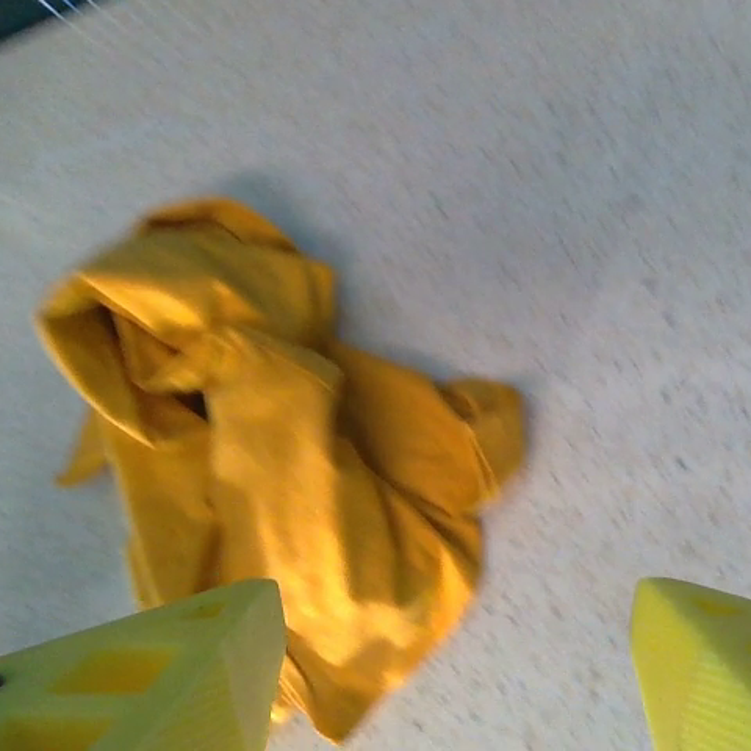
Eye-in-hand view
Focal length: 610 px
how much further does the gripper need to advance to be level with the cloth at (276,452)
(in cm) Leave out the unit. 15.6
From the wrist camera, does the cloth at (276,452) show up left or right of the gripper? left
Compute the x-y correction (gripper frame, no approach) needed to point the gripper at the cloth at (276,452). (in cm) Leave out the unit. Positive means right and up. [-7.6, -7.3]
